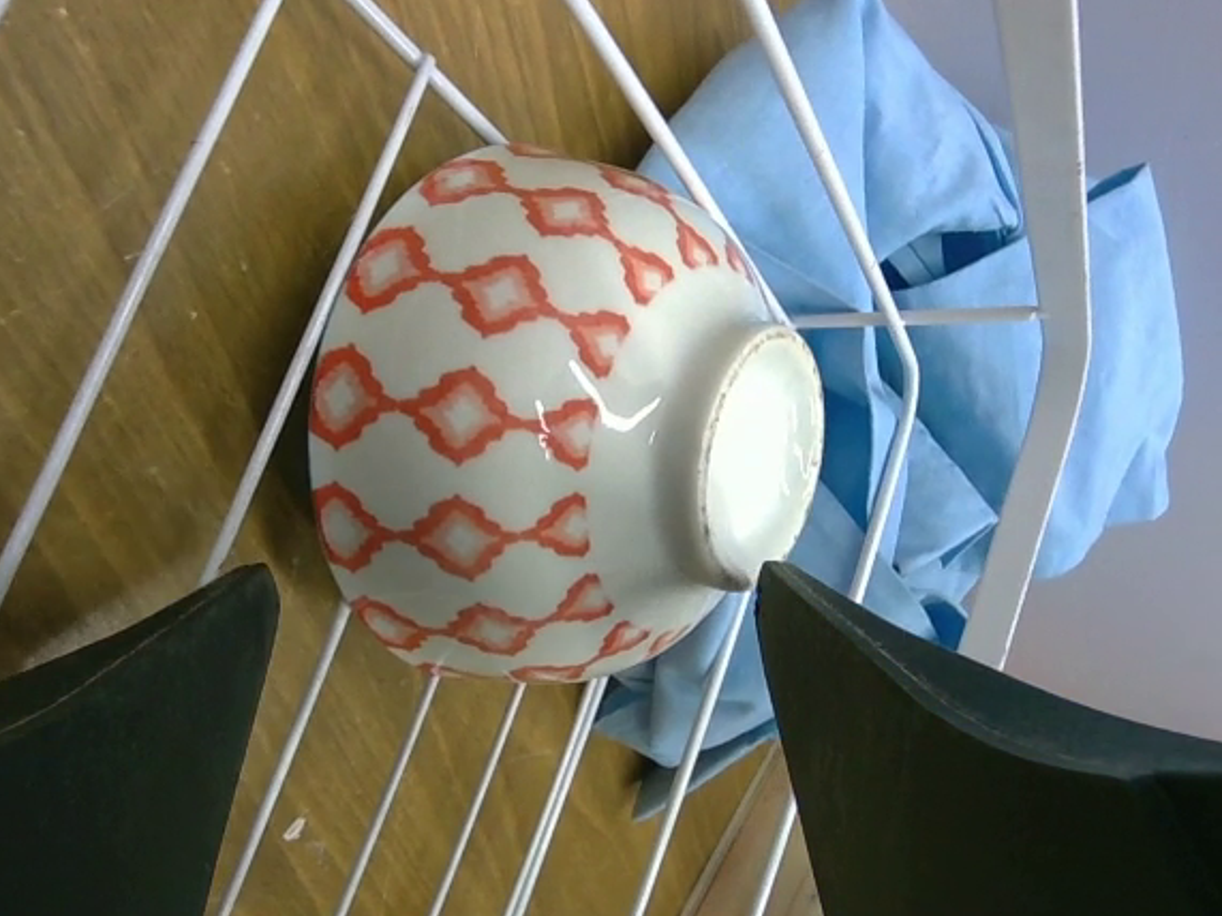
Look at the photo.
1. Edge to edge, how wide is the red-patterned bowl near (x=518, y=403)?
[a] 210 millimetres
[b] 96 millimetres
[b]
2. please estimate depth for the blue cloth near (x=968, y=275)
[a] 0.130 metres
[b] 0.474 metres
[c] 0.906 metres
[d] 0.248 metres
[d]
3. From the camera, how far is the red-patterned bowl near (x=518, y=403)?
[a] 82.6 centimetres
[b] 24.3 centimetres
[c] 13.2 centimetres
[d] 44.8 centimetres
[c]
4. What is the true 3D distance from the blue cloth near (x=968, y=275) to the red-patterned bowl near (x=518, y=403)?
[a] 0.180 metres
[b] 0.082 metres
[a]
